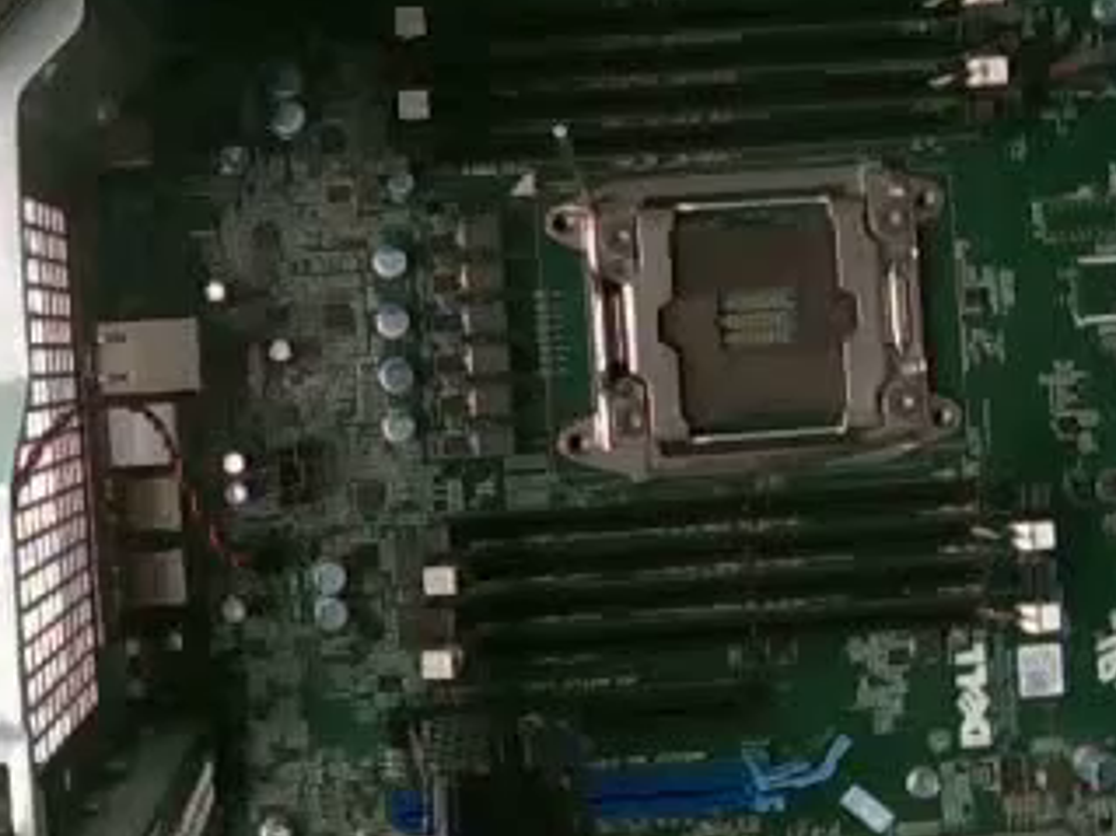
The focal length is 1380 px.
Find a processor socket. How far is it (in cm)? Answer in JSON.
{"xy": [757, 295], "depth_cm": 35.1}
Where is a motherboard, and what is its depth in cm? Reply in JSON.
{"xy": [739, 400], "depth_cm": 35.0}
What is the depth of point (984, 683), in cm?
35.3
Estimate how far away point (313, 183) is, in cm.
35.3
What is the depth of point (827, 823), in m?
0.35
